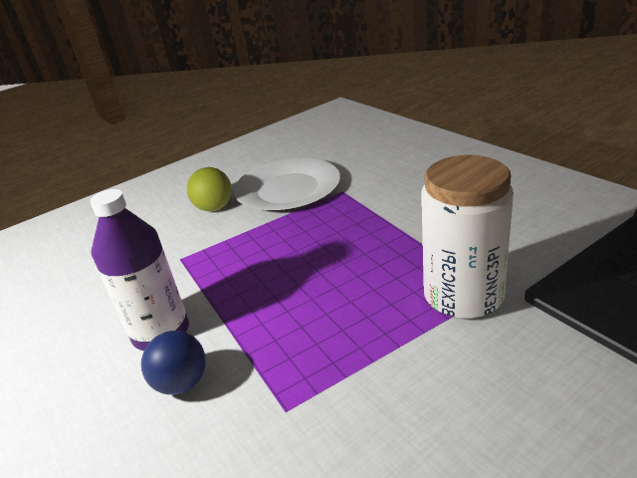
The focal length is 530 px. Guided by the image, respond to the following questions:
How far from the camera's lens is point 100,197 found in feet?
1.662

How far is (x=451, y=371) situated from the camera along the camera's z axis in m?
0.500

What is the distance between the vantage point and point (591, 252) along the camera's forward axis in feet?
1.962

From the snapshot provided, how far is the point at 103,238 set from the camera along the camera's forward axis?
50.9cm

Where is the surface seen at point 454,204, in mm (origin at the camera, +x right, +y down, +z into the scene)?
(123, -31, 480)

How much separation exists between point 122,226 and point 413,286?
0.319m

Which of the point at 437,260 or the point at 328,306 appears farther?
the point at 328,306

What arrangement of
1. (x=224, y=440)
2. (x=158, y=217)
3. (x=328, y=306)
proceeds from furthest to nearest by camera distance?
(x=158, y=217) > (x=328, y=306) > (x=224, y=440)

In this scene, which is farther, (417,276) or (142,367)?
(417,276)

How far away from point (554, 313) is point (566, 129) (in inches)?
84.21

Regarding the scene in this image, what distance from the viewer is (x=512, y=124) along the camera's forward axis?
2516 mm

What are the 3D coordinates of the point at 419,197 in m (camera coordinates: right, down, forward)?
(0.146, -0.060, 0.768)

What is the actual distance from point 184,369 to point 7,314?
320mm

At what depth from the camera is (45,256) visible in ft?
2.521

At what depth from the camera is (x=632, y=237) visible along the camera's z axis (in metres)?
0.610

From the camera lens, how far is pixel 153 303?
54.5cm

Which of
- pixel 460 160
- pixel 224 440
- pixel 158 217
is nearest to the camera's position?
pixel 224 440

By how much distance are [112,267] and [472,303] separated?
14.00 inches

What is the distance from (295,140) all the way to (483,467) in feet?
2.309

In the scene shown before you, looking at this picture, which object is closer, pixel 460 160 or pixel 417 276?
pixel 460 160

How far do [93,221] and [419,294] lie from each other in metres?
0.535

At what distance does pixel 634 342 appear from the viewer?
1.593 ft

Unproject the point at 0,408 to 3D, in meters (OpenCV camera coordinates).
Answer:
(-0.320, 0.171, 0.535)
